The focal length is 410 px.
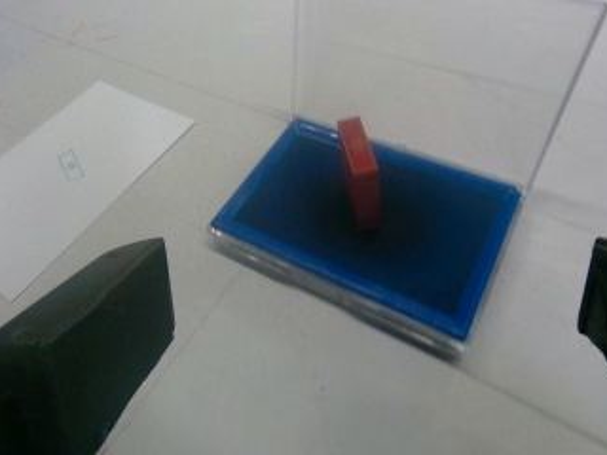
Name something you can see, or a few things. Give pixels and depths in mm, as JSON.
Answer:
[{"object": "red stamp", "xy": [359, 171], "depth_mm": 166}, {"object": "blue ink pad box", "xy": [367, 234], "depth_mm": 194}, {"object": "white paper sheet", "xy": [57, 179], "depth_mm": 275}]

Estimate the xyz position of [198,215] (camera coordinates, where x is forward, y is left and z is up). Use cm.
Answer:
(23.9, 5.9, 0.7)

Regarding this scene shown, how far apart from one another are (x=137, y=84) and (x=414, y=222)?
9.49 inches

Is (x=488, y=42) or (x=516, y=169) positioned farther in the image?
(x=488, y=42)

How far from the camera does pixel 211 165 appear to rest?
25.8 cm

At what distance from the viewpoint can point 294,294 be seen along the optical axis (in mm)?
201

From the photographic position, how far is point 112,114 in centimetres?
30.2

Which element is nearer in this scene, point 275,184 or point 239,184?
point 275,184

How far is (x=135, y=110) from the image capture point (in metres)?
0.30

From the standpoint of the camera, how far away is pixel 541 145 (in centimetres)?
22.0

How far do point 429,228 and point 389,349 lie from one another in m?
0.06

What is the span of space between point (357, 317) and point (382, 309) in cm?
1.5

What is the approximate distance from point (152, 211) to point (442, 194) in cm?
16.3

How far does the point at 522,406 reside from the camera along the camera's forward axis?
15.6cm

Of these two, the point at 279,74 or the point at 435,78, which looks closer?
the point at 435,78

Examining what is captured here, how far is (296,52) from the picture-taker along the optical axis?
0.31 metres

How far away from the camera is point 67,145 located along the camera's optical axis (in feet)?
0.96

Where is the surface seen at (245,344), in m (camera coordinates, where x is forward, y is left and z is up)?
(0.192, 0.026, -0.054)
